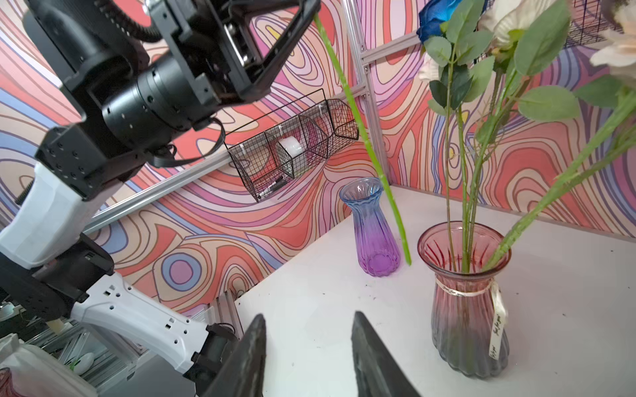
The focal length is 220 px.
Looking through the camera, the spot at pixel (154, 21) is about 14.6 centimeters away.
Judging by eye, the spot at pixel (548, 88) is 23.3 centimeters from the camera.
Of the spot at pixel (520, 123) and the spot at pixel (166, 70), the one in front from the camera's view is the spot at pixel (166, 70).
Along the camera's viewing axis, the spot at pixel (124, 231) is 57.8 centimeters out.
Between the spot at pixel (46, 26) and the spot at pixel (458, 20), the nearer to the camera turns out to be the spot at pixel (46, 26).
A straight line from the spot at pixel (520, 123) to the spot at pixel (166, 70) would be 70.5 centimeters long.
